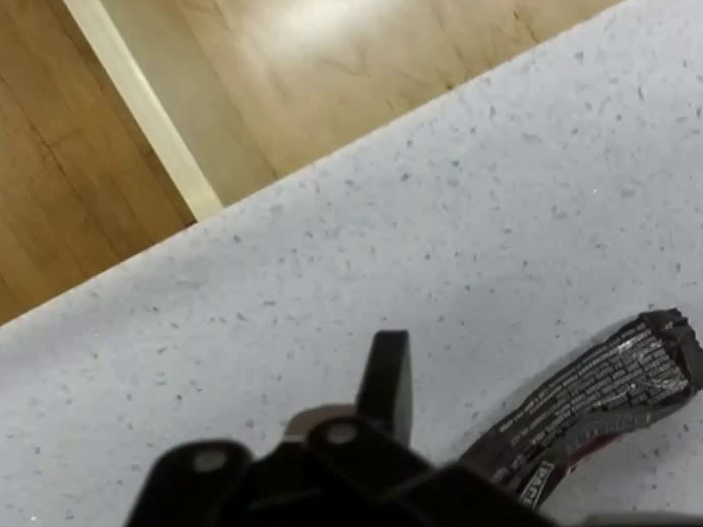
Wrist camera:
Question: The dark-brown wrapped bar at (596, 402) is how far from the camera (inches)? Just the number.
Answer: 9.4

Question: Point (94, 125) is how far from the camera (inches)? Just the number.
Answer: 45.1

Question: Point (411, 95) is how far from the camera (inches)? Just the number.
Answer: 15.0

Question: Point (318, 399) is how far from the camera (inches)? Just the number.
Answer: 10.2

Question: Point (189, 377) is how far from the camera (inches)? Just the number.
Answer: 10.3

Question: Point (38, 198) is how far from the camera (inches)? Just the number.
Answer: 46.6

